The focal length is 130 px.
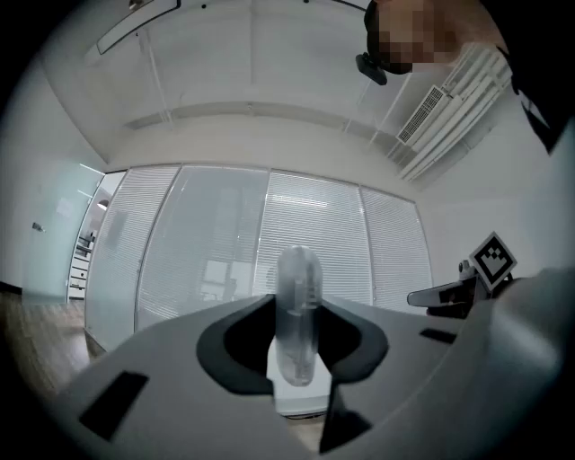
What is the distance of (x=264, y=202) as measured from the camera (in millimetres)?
1182

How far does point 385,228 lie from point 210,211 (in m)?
1.714

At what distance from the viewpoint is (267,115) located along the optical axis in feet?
5.215

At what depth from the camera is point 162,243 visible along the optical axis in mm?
923

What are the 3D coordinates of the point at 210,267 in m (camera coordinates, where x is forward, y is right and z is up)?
(0.942, -0.593, -0.291)

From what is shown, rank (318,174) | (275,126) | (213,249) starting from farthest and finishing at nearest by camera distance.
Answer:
1. (275,126)
2. (318,174)
3. (213,249)

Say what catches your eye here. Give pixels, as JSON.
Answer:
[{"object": "calculator", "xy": [295, 314]}]

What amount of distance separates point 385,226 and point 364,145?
4.206 ft

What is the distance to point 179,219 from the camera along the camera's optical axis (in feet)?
3.337

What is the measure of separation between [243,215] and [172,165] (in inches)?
43.70

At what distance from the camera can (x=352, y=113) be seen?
1.376 metres

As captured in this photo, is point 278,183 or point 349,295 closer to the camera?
point 349,295

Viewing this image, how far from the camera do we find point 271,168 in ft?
4.246

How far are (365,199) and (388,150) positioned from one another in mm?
1300

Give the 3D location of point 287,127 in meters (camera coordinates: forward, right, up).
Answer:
(1.553, -0.010, 1.368)

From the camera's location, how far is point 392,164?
64.33 inches

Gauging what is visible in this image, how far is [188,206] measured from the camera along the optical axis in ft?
3.511

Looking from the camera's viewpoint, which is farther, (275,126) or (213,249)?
(275,126)
